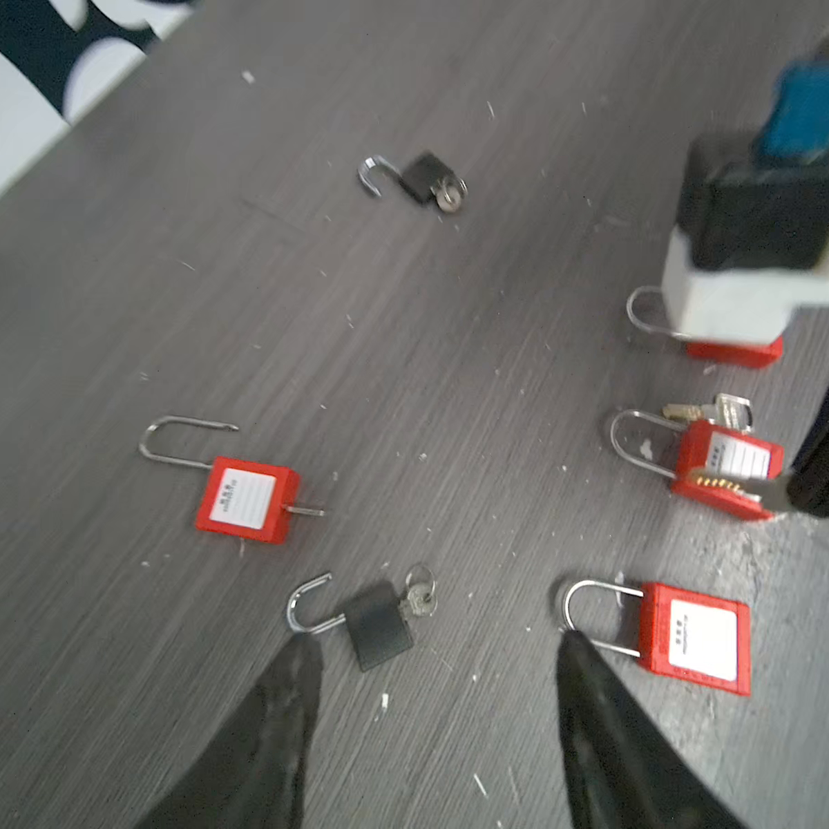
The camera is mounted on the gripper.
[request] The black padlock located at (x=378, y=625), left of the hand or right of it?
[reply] left
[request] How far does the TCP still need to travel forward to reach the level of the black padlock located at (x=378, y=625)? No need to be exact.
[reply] 10 cm
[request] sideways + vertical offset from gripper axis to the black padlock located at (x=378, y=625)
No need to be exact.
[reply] left by 3 cm / down by 12 cm
